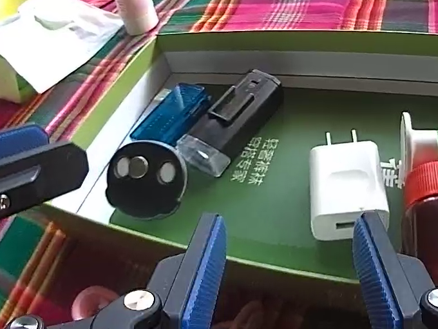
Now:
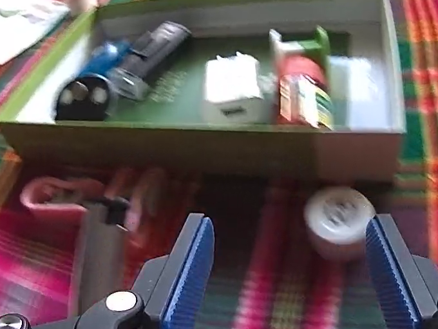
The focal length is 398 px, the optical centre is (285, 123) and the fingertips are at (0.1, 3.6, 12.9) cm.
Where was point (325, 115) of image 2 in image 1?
out of view
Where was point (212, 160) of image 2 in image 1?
[323, 295]
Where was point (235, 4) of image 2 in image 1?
[335, 51]
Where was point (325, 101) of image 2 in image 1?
out of view
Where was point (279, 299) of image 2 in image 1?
out of view
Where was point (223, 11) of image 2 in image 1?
[320, 57]
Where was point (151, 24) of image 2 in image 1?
[228, 65]
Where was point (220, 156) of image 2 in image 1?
[334, 292]
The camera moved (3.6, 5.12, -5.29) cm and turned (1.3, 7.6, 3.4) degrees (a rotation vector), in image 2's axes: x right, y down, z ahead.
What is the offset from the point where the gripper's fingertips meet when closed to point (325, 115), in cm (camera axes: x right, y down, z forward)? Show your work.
Same point in image 1: out of view, so can't triangulate
Estimated depth ≈ 18.4 cm
Right of the camera = (x - centre x) * depth / focal length = (325 - 285) * 18.4 / 398 = 1.8 cm
Down from the camera = (y - centre y) * depth / focal length = (115 - 123) * 18.4 / 398 = -0.4 cm
From the fingertips = (right, down, depth) - fingertips = (1.8, -0.4, 18.4) - (0.1, 3.6, 12.9) = (1.7, -4.0, 5.5) cm
Between the fingers? no
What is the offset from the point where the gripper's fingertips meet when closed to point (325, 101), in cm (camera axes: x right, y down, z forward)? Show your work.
Same point in image 1: out of view, so can't triangulate
Estimated depth ≈ 19.2 cm
Right of the camera = (x - centre x) * depth / focal length = (325 - 285) * 19.2 / 398 = 1.9 cm
Down from the camera = (y - centre y) * depth / focal length = (101 - 123) * 19.2 / 398 = -1.1 cm
From the fingertips = (right, down, depth) - fingertips = (1.9, -1.1, 19.2) - (0.1, 3.6, 12.9) = (1.8, -4.7, 6.3) cm
Between the fingers? no
